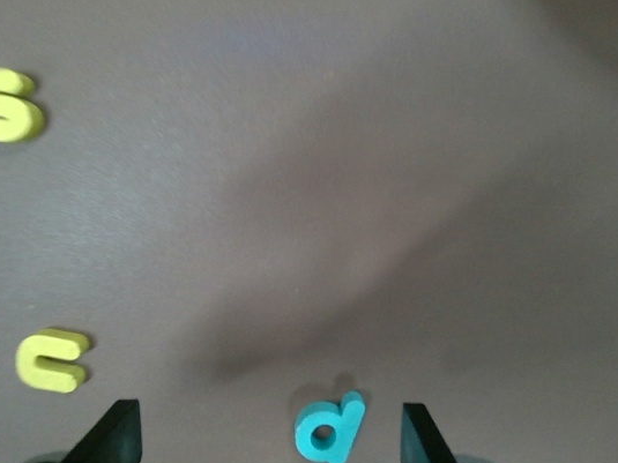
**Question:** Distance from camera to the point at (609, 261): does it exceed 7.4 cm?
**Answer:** yes

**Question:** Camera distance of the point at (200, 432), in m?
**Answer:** Its depth is about 0.187 m.

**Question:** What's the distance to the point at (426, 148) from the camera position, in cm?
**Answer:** Maybe 17.3 cm.

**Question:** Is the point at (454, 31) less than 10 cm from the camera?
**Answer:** no

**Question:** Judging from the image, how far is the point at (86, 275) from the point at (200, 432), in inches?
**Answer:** About 3.2 in.

